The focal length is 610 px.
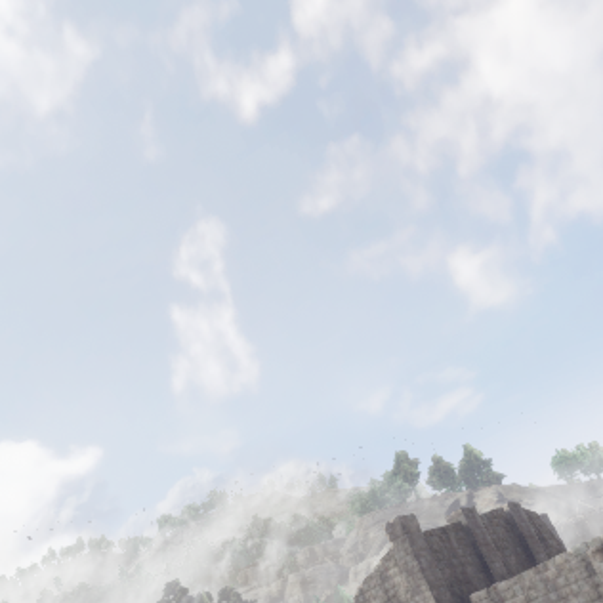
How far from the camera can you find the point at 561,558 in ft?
76.9

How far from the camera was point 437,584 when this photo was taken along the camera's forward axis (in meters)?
29.1

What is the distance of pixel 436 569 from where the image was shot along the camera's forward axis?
29.7m

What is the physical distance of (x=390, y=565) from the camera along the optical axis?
31099mm

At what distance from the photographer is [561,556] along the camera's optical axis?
2344cm

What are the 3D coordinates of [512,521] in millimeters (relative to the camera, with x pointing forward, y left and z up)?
(35689, -12750, -13660)

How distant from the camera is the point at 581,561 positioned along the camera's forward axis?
22.8 metres

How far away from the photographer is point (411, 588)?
29505mm

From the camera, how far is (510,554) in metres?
33.9

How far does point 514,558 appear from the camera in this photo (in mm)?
33894
